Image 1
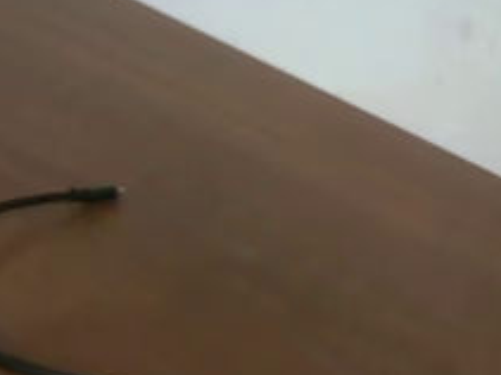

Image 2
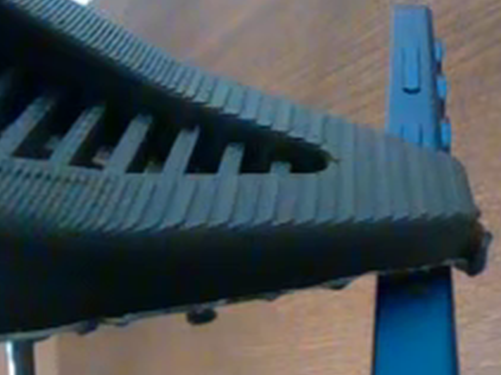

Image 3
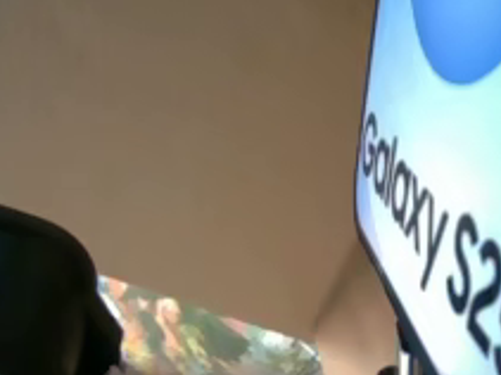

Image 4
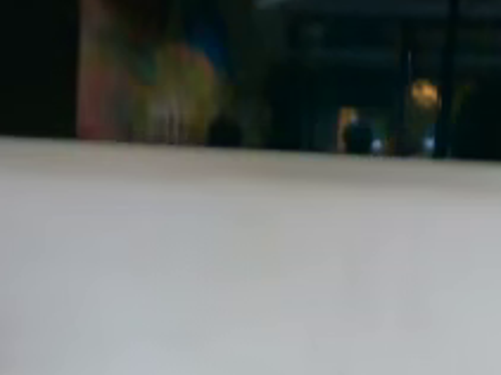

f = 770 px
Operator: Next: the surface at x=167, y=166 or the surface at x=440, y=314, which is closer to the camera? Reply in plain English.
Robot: For the surface at x=167, y=166 versus the surface at x=440, y=314, closer to the camera is the surface at x=440, y=314.
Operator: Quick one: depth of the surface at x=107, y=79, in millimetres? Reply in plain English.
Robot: Along the camera's viewing axis, the surface at x=107, y=79 is 788 millimetres out.
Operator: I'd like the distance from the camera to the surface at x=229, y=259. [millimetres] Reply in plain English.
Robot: In camera coordinates, the surface at x=229, y=259 has a depth of 710 millimetres.
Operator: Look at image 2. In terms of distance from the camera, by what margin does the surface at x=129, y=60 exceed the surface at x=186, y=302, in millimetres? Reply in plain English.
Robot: The distance from the camera to the surface at x=129, y=60 exceeds that to the surface at x=186, y=302 by 21 millimetres.
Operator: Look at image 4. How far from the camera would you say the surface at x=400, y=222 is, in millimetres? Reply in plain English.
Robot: The surface at x=400, y=222 has a depth from the camera of 652 millimetres.
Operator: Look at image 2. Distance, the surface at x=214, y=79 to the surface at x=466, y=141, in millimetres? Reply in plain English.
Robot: The segment joining the surface at x=214, y=79 and the surface at x=466, y=141 has a length of 258 millimetres.
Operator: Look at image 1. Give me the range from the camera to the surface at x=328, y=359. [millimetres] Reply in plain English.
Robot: The surface at x=328, y=359 appears at a camera distance of 376 millimetres.
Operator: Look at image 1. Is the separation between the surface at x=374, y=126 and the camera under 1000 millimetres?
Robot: yes
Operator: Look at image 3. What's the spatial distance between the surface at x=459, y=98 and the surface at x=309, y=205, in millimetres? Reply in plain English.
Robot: distance from the surface at x=459, y=98 to the surface at x=309, y=205 is roughly 861 millimetres
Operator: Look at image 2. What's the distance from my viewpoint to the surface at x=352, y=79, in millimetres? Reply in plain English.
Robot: From the lens, the surface at x=352, y=79 is about 406 millimetres away.
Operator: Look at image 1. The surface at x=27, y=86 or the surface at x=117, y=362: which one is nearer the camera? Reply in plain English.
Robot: When the surface at x=27, y=86 and the surface at x=117, y=362 are compared by distance to the camera, the closer is the surface at x=117, y=362.
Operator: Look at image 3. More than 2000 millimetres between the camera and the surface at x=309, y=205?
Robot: no
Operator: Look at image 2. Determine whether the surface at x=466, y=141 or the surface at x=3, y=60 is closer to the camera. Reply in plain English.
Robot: Between the surface at x=466, y=141 and the surface at x=3, y=60, the one more in the foreground is the surface at x=3, y=60.
